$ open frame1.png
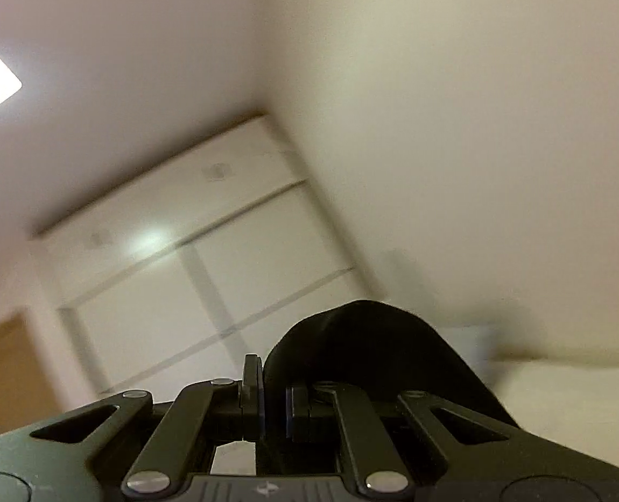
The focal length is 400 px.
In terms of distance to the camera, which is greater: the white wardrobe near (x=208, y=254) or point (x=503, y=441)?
In terms of distance to the camera, between the white wardrobe near (x=208, y=254) and point (x=503, y=441) the larger belongs to the white wardrobe near (x=208, y=254).

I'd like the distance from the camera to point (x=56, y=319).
Measured from the camera, point (x=56, y=319) is 2.10 m away.

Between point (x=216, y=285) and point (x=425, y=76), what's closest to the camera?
Comparing point (x=216, y=285) with point (x=425, y=76), the nearer to the camera is point (x=425, y=76).

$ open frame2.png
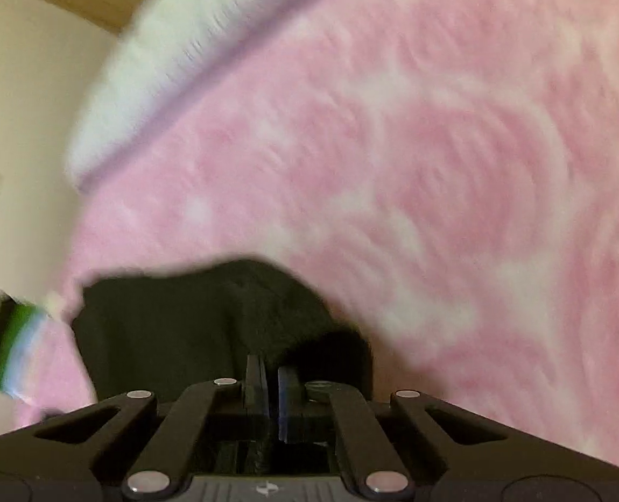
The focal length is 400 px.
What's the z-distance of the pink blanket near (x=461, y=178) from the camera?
The camera sees the pink blanket near (x=461, y=178) at a depth of 0.20 m.

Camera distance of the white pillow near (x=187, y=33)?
The white pillow near (x=187, y=33) lies at roughly 0.54 m from the camera.

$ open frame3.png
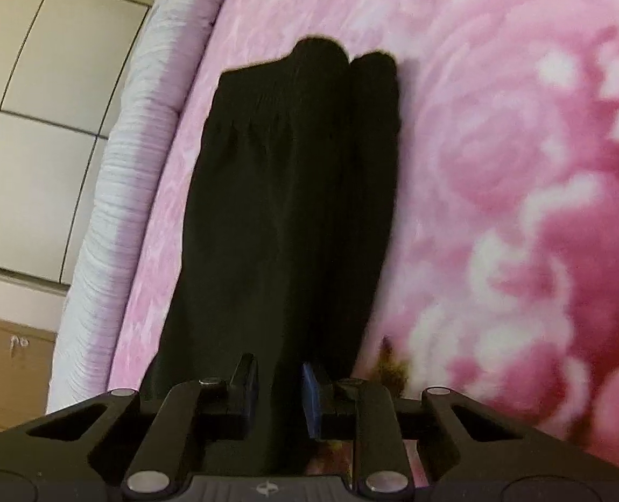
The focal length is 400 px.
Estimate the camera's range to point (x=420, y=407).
Point (x=420, y=407) appears at a camera distance of 0.09 m.

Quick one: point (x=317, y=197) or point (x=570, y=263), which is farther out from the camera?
Of point (x=570, y=263) and point (x=317, y=197), the more distant from the viewpoint is point (x=317, y=197).

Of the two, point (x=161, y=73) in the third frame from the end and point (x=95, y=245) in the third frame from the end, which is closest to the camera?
Weighing point (x=161, y=73) in the third frame from the end against point (x=95, y=245) in the third frame from the end for camera distance, the nearer is point (x=161, y=73) in the third frame from the end.

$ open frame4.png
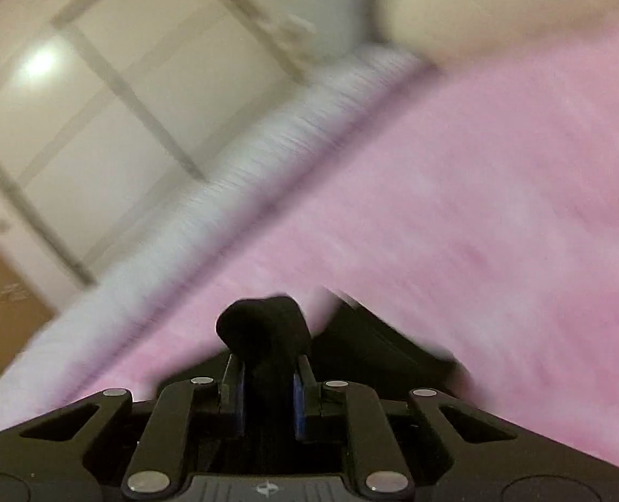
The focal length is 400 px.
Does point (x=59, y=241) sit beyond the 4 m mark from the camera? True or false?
false

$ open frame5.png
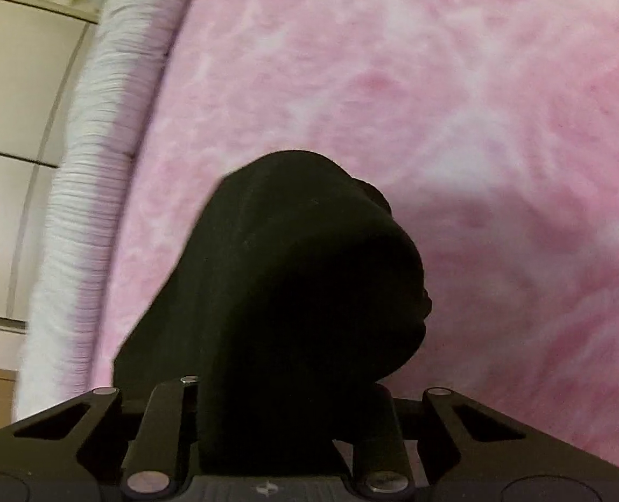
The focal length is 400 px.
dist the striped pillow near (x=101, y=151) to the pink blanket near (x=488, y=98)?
The 3D distance between the striped pillow near (x=101, y=151) and the pink blanket near (x=488, y=98) comes to 0.73 m.

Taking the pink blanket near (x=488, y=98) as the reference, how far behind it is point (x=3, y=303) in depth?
The distance from the camera to point (x=3, y=303) minus the distance to the pink blanket near (x=488, y=98) comes out to 1.37 m.

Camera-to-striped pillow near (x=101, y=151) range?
From the viewpoint of this photo, the striped pillow near (x=101, y=151) is 0.71 m away.

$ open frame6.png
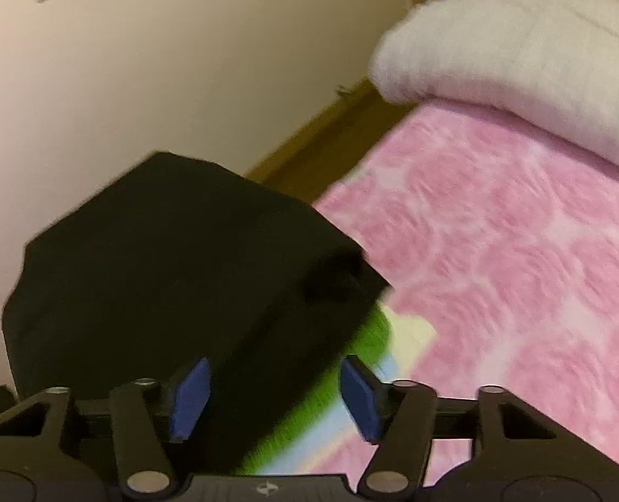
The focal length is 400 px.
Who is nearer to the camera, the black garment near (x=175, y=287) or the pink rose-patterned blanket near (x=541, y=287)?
In the depth comparison of the black garment near (x=175, y=287) and the pink rose-patterned blanket near (x=541, y=287), the closer one is the black garment.

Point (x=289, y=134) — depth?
From the lens, point (x=289, y=134) is about 1.55 m away.

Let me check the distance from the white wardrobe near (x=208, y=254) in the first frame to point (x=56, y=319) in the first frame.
The distance of the white wardrobe near (x=208, y=254) in the first frame from point (x=56, y=319) in the first frame is about 1.06 m.

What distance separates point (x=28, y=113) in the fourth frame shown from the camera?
Along the camera's viewing axis, point (x=28, y=113) in the fourth frame shown is 1.72 m out.

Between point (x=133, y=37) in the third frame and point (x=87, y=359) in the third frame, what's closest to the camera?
Of point (x=133, y=37) in the third frame and point (x=87, y=359) in the third frame, the camera is closer to point (x=87, y=359) in the third frame.

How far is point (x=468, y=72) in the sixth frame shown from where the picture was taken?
From where the picture was taken, point (x=468, y=72) in the sixth frame shown is about 0.58 m away.

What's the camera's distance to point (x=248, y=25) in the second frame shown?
The estimated depth of point (x=248, y=25) in the second frame shown from the camera is 0.50 m.

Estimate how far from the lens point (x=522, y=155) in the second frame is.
The distance between the lens and point (x=522, y=155) in the second frame is 0.18 m.

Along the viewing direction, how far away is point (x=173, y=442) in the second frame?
Seen from the camera, point (x=173, y=442) in the second frame lies at a depth of 0.06 m.

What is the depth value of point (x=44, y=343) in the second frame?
Point (x=44, y=343) in the second frame lies at roughly 0.87 m from the camera.

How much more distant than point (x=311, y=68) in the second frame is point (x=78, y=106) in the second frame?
Along the optical axis, point (x=78, y=106) in the second frame is offset behind point (x=311, y=68) in the second frame by 1.58 m.

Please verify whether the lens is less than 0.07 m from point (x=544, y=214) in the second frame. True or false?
false

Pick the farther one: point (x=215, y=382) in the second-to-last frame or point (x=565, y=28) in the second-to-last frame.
As for point (x=215, y=382) in the second-to-last frame and point (x=565, y=28) in the second-to-last frame, the farther away is point (x=565, y=28) in the second-to-last frame.

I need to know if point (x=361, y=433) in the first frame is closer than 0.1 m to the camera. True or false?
true

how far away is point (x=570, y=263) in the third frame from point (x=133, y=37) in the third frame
A string stretched from point (x=133, y=37) in the third frame to point (x=570, y=263) in the third frame would measure 2.19 m.

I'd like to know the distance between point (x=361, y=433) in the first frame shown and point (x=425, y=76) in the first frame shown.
The actual distance between point (x=361, y=433) in the first frame shown and point (x=425, y=76) in the first frame shown is close to 1.13 m.

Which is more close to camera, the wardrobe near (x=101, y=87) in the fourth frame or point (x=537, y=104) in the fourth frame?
Of point (x=537, y=104) in the fourth frame and the wardrobe near (x=101, y=87) in the fourth frame, the one nearer the lens is point (x=537, y=104) in the fourth frame.

